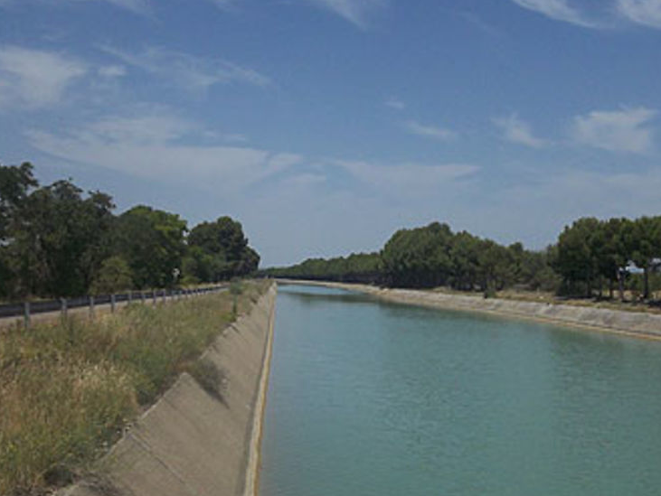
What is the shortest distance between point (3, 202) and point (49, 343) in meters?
28.2

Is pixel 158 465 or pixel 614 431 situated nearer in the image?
pixel 158 465

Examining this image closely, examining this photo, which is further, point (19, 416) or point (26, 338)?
point (26, 338)

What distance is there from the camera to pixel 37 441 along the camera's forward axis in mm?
6985

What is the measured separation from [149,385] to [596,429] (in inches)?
482

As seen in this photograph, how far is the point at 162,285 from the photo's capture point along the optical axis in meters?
59.5

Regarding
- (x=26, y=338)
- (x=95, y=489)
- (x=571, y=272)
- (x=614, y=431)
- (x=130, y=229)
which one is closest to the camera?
(x=95, y=489)

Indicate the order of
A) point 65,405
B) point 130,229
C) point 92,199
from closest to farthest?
point 65,405 < point 92,199 < point 130,229

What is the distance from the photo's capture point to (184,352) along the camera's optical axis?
1614 centimetres

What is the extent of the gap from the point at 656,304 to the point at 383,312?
91.8 feet

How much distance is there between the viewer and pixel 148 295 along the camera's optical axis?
106 ft

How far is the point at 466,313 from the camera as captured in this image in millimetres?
69493

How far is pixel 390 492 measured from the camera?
1243 centimetres

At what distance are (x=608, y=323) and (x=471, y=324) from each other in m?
10.2

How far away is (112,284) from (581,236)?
42.8 metres

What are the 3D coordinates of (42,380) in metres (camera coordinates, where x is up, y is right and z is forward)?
(-1.80, -3.90, 9.22)

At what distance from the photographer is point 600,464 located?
48.2 feet

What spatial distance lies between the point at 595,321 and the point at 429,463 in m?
40.4

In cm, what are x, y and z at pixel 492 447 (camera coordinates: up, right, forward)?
(-464, 376, 1579)

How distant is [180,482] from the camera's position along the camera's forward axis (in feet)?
30.3

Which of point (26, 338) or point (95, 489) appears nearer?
point (95, 489)

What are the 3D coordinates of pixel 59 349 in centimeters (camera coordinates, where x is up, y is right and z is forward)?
(-175, -469, 1182)

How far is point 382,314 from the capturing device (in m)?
66.5
